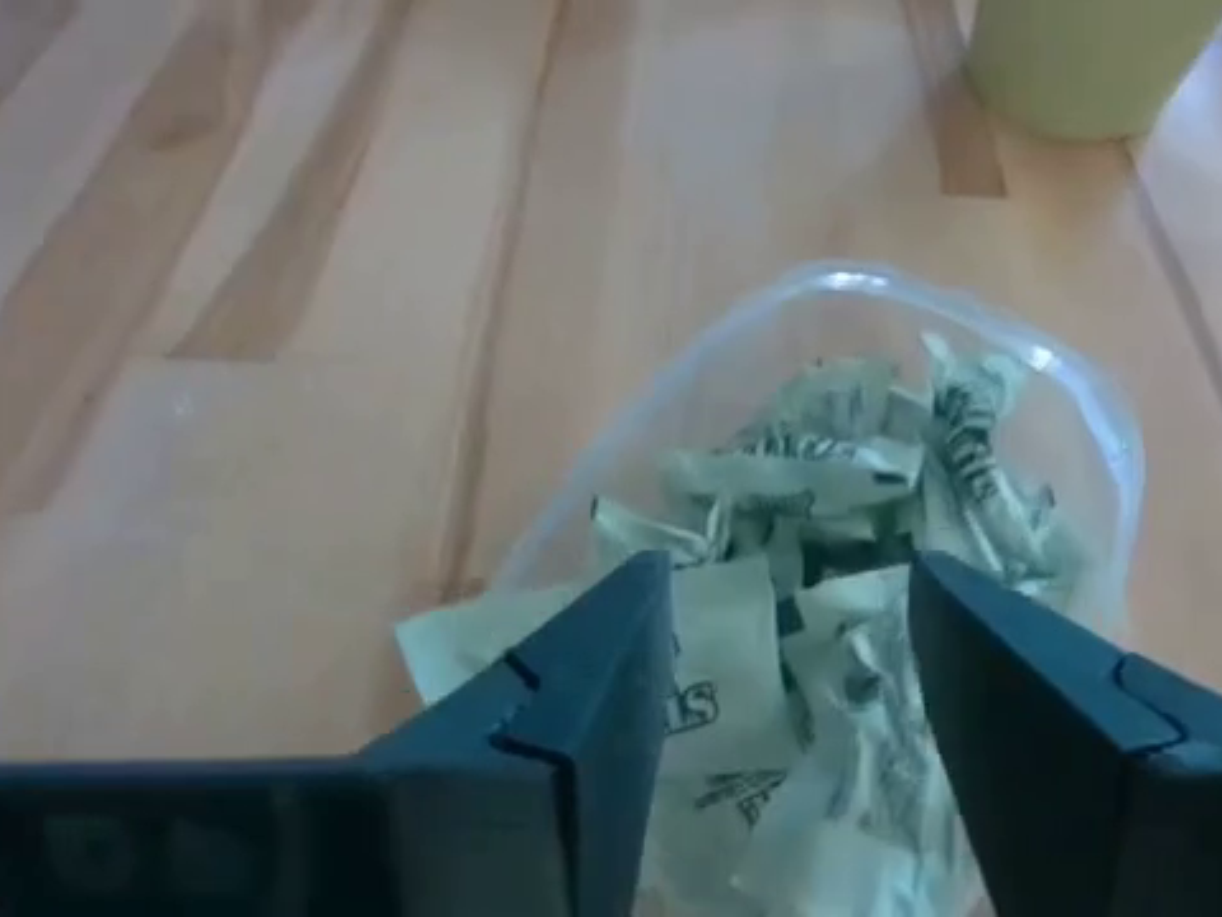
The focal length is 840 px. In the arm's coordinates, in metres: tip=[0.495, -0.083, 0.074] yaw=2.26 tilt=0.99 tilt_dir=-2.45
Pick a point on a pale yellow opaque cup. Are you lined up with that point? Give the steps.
Pale yellow opaque cup: pixel (1078, 62)
Spot straight below the gripper: (796, 679)
Offset right in the picture ≈ 0.105 m
Offset up in the picture ≈ 0.220 m
Picture right, in the arm's axes = (cos(yaw), sin(yaw)) = (cos(2.26), sin(2.26)) = (-0.636, 0.772)
Picture up, in the arm's axes = (-sin(yaw), cos(yaw)) = (-0.772, -0.636)
Move = offset right * picture right + offset up * picture up = 0.105 * (-0.636, 0.772) + 0.220 * (-0.772, -0.636) = (-0.237, -0.059) m
Target = tip + move = (0.495, -0.083) + (-0.237, -0.059) = (0.258, -0.142) m
Distance to move = sqrt((-0.237)^2 + (-0.059)^2) = 0.244 m
Lined up (within 0.02 m)? 0.244 >= 0.02, so no
